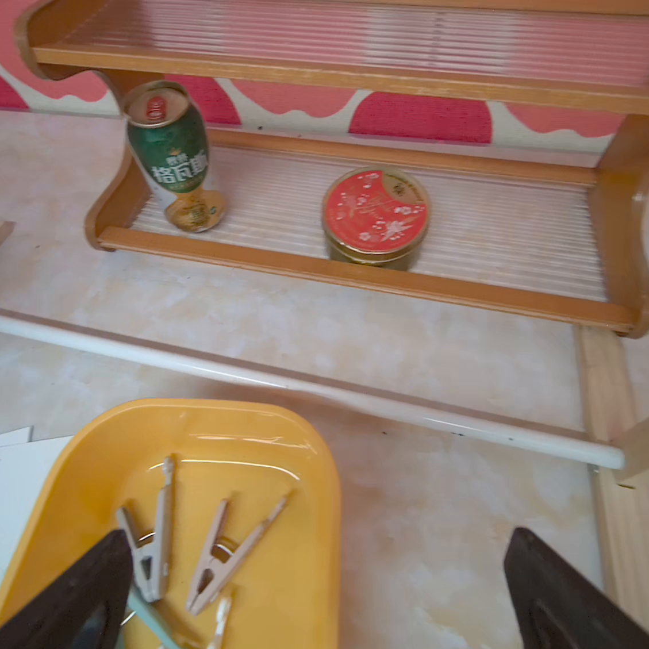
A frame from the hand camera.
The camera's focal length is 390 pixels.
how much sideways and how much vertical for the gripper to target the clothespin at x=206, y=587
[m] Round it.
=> left by 0.07m, down by 0.14m
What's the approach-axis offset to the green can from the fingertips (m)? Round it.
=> 0.28m
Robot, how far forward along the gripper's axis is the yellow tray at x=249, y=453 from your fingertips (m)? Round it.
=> 0.15m
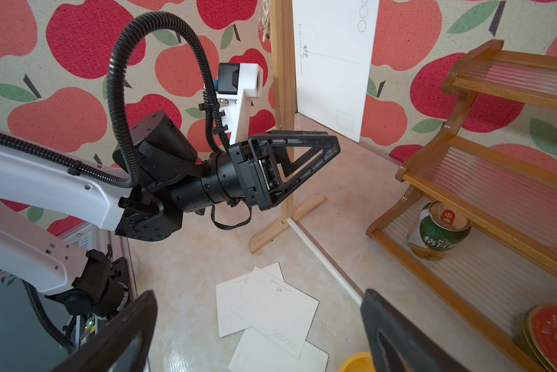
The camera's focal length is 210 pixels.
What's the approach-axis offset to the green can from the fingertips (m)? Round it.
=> 0.20m
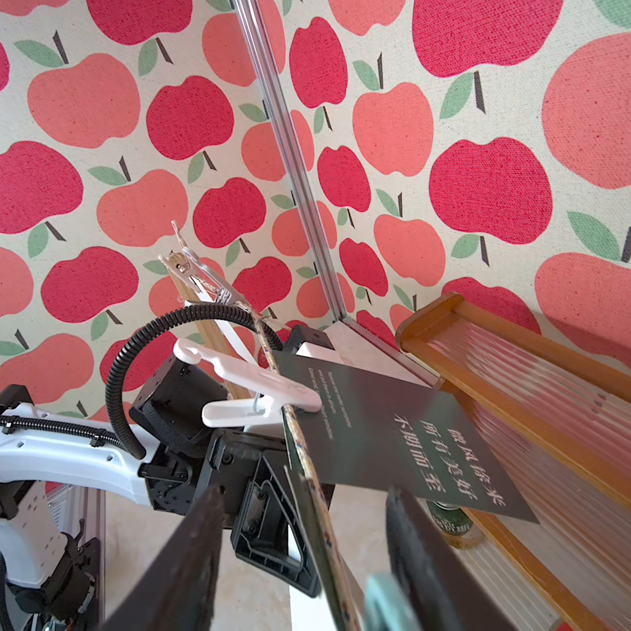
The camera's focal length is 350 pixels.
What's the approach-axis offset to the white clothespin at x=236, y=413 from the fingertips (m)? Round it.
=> 0.10m
